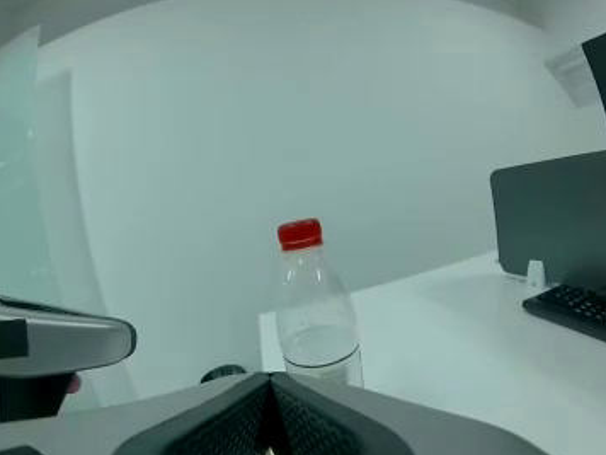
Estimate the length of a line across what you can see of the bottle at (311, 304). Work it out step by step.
Actual size ≈ 5.7 cm
Endpoints: (275, 310), (351, 299)
Apparent size = √((351 - 275)² + (310 - 299)²) = 77 px
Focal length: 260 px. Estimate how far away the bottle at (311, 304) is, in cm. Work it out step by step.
Depth = focal length · actual size / apparent size = 260 · 5.7 / 77 = 19.2 cm
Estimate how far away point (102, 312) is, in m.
1.219
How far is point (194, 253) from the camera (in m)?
1.273
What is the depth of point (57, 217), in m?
1.067
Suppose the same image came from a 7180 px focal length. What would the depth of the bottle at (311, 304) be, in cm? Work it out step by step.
Depth = focal length · actual size / apparent size = 7180 · 5.7 / 77 = 531.5 cm
